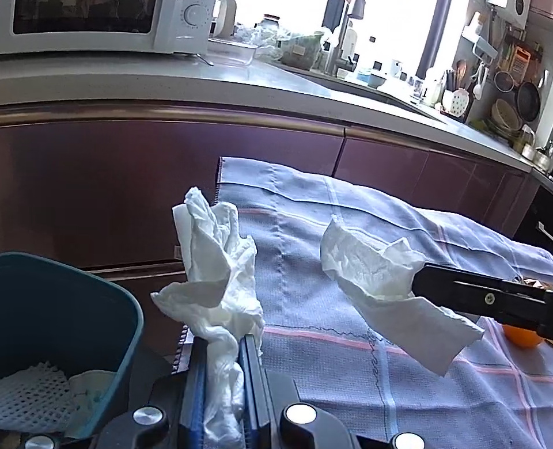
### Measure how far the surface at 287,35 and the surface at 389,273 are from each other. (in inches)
44.5

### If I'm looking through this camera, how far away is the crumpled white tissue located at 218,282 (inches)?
4.6

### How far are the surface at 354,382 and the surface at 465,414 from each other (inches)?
4.0

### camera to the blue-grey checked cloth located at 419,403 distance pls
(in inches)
8.4

